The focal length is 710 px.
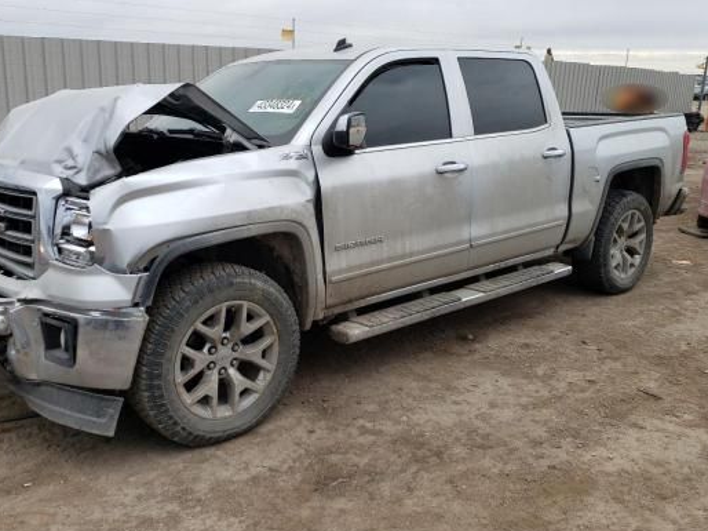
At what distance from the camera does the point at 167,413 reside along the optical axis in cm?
322

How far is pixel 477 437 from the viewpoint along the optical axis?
11.9ft

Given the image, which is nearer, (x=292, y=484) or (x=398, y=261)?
(x=292, y=484)

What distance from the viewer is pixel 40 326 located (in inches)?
119

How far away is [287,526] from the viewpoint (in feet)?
9.46

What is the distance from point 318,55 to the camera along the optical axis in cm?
437

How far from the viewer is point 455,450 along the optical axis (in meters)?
3.51

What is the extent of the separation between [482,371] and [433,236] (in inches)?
35.9

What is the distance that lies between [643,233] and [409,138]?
2.99 m

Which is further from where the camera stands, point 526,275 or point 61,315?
point 526,275

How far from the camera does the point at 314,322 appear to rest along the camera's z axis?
405 centimetres

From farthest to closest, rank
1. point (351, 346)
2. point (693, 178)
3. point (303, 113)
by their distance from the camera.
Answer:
point (693, 178) → point (351, 346) → point (303, 113)

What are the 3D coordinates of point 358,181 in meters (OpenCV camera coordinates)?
(0.03, -0.46, 3.85)

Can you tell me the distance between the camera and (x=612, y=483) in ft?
10.6

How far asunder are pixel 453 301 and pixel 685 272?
3552mm

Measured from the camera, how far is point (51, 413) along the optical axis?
123 inches

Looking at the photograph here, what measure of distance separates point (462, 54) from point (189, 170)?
228cm

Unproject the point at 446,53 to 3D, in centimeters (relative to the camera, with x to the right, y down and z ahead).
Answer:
(60, -137, 456)

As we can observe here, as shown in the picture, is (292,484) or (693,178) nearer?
(292,484)

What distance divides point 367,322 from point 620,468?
1.48 m

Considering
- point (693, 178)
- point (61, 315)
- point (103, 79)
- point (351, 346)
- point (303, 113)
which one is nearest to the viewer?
point (61, 315)

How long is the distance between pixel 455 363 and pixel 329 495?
5.62 ft

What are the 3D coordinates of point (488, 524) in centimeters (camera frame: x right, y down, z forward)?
(54, 105, 292)
